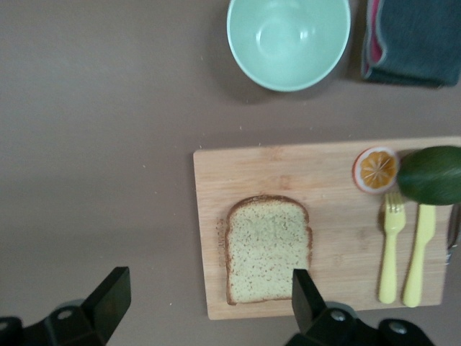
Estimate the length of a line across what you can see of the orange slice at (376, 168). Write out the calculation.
Actual size ~ 5.8 cm
Edges: (376, 147), (376, 193)
Size in pixels = 193 - 147 = 46 px
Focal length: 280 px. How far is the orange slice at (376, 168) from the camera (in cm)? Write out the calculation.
Distance from the camera = focal length * actual size / size in pixels = 280 * 5.8 / 46 = 35.3 cm
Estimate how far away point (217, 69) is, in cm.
32.7
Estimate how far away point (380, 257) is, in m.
0.370
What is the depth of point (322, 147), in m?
0.335
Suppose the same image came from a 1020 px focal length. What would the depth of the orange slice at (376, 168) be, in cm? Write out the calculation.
Distance from the camera = focal length * actual size / size in pixels = 1020 * 5.8 / 46 = 128.6 cm
